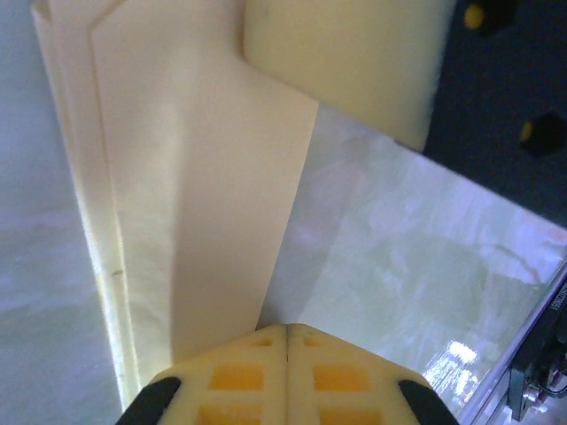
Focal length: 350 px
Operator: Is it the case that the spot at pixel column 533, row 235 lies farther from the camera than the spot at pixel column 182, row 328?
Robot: yes
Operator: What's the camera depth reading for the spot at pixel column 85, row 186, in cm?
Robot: 5.7 centimeters
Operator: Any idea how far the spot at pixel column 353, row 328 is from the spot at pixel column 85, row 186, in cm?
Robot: 9.3 centimeters
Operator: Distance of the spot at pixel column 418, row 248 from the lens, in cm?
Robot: 13.4 centimeters
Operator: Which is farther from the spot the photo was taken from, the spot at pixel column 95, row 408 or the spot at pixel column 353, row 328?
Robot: the spot at pixel column 353, row 328
